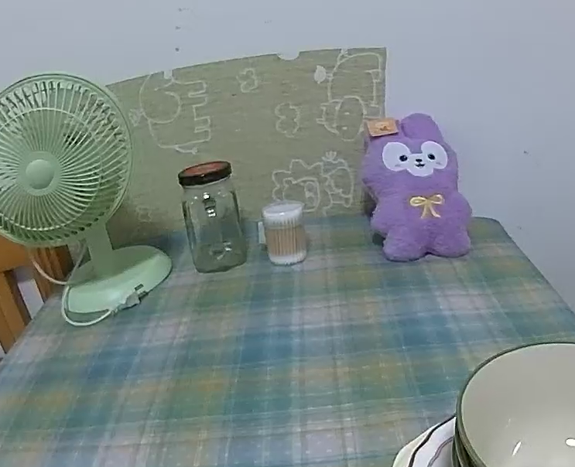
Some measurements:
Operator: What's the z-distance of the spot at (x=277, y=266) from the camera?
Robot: I'd estimate 63.9 centimeters.
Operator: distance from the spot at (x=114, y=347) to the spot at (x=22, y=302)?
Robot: Around 44.3 centimeters, point to point.
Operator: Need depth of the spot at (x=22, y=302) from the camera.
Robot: I'd estimate 82.3 centimeters.
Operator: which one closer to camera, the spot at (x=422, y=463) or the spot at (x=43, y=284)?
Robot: It's the spot at (x=422, y=463).
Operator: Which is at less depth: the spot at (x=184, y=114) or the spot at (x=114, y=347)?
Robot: The spot at (x=114, y=347) is closer.
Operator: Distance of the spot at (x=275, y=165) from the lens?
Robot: The camera is 73.4 centimeters from the spot at (x=275, y=165).
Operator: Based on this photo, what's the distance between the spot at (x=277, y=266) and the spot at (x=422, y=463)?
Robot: About 41.4 centimeters, straight-line.
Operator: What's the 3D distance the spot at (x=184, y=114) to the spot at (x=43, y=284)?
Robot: Best guess: 38.5 centimeters.
